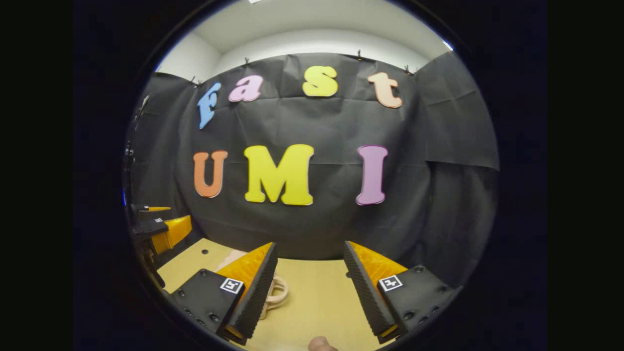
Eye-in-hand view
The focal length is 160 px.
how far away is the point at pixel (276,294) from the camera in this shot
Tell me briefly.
The point at pixel (276,294) sits 19.2 inches from the camera.
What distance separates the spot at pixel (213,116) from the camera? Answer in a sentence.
Judging by eye, the spot at pixel (213,116) is 35.4 inches from the camera.
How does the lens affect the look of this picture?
It gives a round, fisheye view with curved edges and dark surroundings.
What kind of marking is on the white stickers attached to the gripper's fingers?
Black-and-white square tag patterns
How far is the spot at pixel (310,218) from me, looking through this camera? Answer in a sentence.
The estimated depth of the spot at pixel (310,218) from the camera is 31.8 inches.
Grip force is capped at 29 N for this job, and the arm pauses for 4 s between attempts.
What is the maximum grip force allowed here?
The grip force is capped at 29 N.
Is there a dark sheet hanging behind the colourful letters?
Yes, a black sheet hangs behind them.
